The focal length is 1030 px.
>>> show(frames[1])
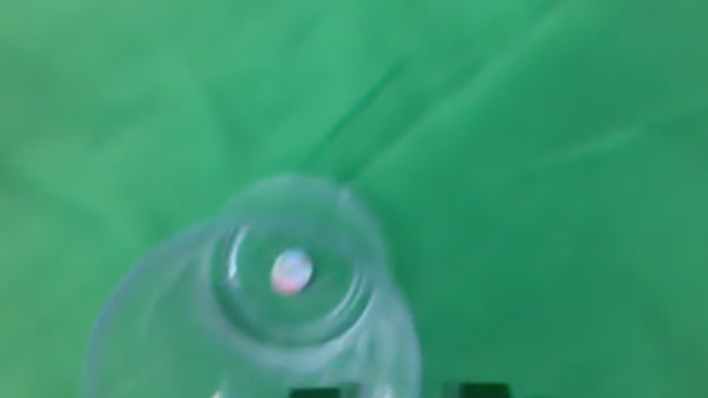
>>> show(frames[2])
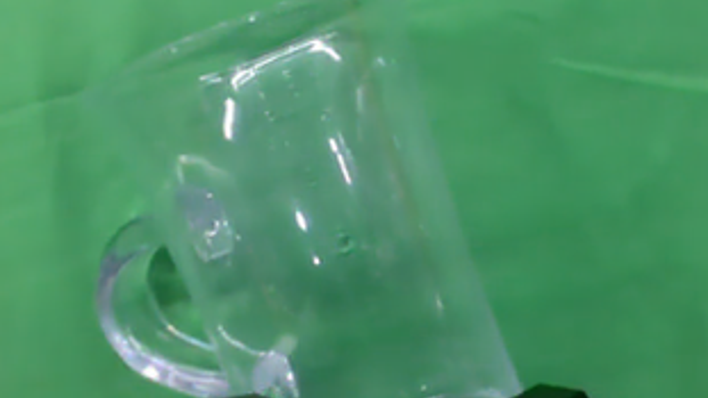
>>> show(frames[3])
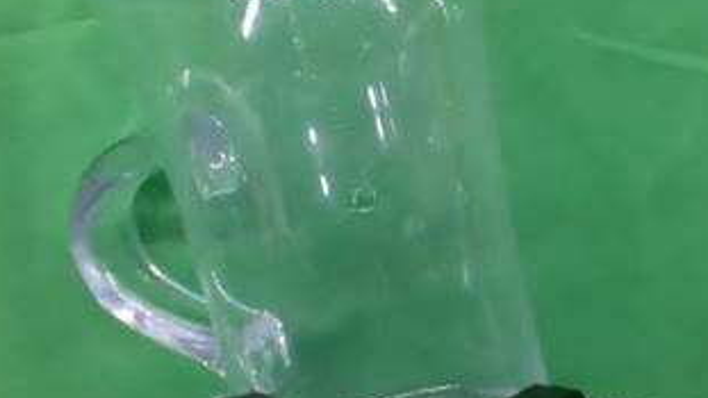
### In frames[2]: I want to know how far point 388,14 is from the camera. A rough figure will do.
I'd say 30 cm.

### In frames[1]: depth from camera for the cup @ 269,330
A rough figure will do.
The depth is 41 cm.

